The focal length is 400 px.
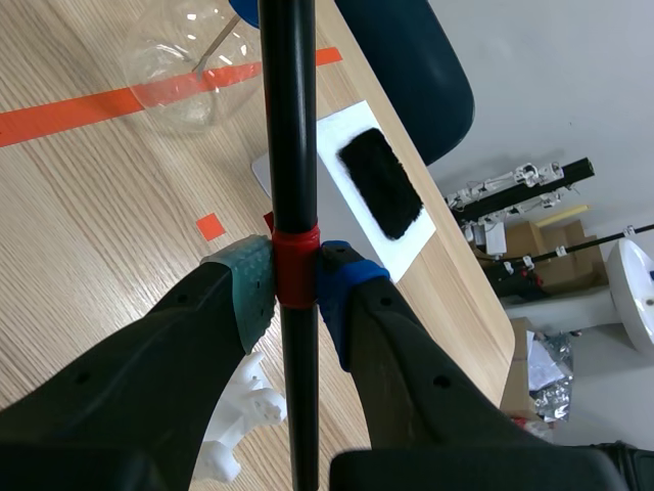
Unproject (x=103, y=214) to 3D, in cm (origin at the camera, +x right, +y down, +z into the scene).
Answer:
(-15.6, -2.0, 27.0)

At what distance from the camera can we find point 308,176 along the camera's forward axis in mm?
107

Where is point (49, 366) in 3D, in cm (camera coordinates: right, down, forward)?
(-16.2, 7.1, 22.6)

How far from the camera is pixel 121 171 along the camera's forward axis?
0.938 feet

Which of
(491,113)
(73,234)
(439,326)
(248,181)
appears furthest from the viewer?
(491,113)

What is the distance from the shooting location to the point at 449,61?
2.093 ft

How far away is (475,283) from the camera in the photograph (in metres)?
0.63

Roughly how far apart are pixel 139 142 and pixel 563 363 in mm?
2258

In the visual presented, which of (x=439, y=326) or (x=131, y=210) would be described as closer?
(x=131, y=210)

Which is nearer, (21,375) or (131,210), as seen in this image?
(21,375)

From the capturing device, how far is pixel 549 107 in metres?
1.47

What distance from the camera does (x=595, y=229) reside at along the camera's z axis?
2.27 metres

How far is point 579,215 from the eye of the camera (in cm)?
215.6

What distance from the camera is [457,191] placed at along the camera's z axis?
78.94 inches

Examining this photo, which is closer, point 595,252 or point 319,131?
point 319,131

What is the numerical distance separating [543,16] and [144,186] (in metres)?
1.34

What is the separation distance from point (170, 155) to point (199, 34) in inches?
3.72

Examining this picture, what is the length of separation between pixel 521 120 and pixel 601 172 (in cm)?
57.9

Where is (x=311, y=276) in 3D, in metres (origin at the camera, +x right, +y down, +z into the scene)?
(-0.007, 0.010, 0.121)

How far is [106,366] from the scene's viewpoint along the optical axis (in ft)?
0.21

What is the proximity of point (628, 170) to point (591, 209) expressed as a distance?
1.174 ft

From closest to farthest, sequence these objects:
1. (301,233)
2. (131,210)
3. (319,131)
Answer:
(301,233) → (131,210) → (319,131)

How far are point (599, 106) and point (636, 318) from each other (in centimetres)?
101.9
